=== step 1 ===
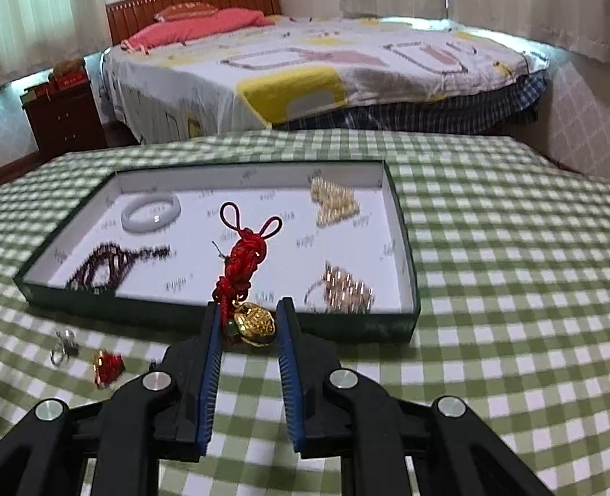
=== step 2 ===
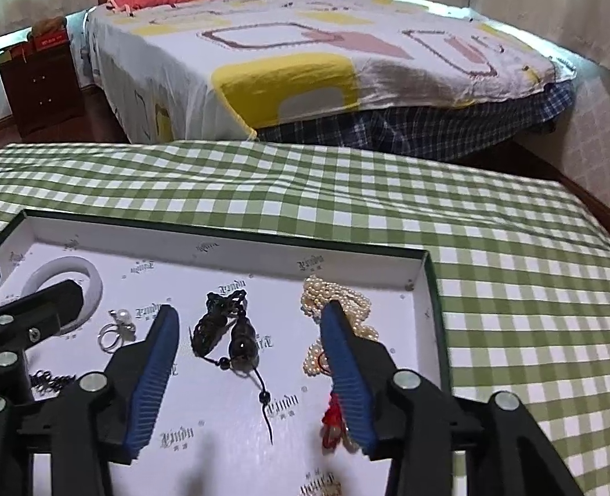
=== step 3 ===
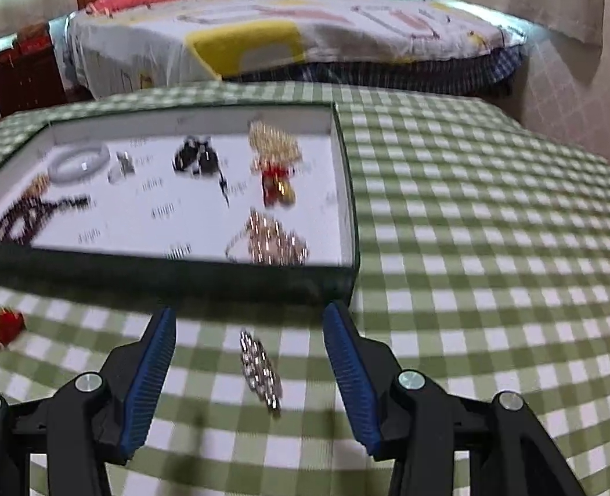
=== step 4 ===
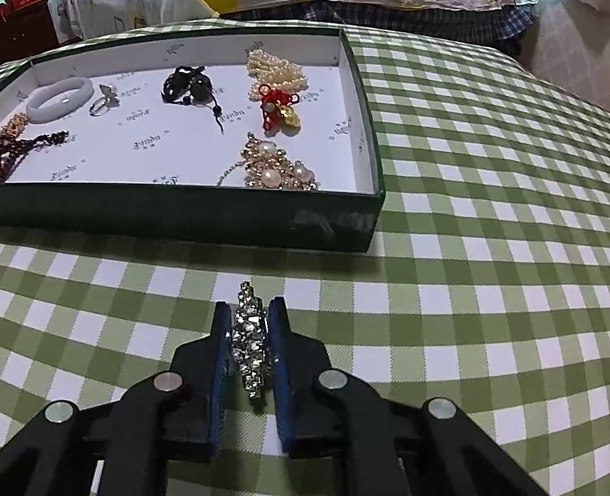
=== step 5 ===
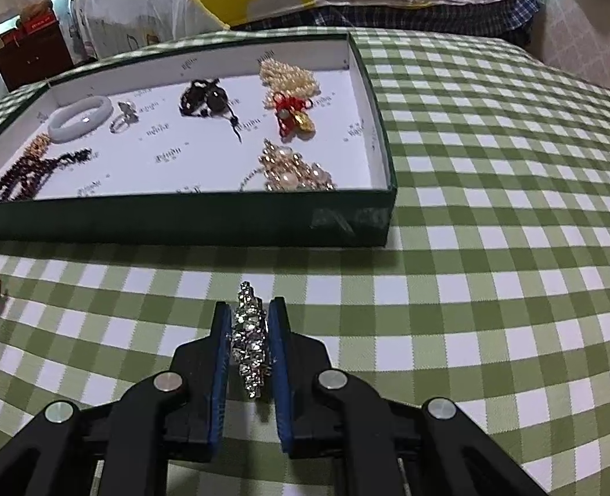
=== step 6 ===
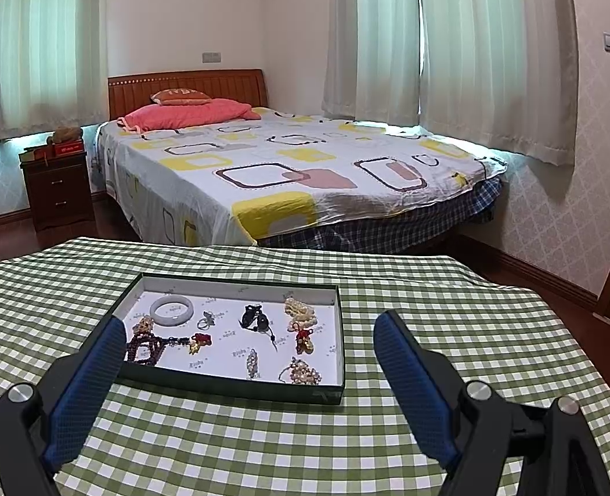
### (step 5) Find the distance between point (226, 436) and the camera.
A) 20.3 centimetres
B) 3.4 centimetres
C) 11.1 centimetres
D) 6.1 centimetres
C)

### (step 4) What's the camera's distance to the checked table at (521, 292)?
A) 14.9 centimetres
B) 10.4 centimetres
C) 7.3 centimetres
A)

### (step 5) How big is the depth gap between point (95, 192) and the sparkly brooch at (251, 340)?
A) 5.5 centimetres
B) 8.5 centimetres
B)

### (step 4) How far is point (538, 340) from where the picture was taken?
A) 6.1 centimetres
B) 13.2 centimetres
B)

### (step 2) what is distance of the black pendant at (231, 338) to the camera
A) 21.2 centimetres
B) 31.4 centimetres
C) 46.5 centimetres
A)

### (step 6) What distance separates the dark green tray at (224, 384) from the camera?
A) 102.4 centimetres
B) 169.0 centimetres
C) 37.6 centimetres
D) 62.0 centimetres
C)

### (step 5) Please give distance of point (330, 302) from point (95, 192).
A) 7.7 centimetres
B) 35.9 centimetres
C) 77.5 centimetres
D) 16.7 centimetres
D)

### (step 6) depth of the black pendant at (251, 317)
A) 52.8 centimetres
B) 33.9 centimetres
A)

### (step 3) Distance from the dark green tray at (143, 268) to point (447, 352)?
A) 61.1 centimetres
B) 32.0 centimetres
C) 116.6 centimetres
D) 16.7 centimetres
D)

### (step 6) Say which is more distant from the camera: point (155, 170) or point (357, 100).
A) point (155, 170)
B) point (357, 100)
B)

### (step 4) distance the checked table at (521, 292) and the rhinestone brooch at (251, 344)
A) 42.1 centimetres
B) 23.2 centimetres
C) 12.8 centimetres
C)

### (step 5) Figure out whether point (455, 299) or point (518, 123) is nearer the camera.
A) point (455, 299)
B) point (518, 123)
A)

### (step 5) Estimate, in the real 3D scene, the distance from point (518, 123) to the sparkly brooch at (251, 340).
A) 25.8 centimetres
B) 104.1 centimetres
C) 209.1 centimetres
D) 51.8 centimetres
A)

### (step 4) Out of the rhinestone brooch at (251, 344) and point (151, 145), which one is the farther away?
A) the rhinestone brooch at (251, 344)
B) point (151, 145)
B)

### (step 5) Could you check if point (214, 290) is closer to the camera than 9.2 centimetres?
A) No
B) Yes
A)

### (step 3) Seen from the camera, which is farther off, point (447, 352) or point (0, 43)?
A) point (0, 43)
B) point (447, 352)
A)

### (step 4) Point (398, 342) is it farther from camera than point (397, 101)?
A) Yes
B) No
B)

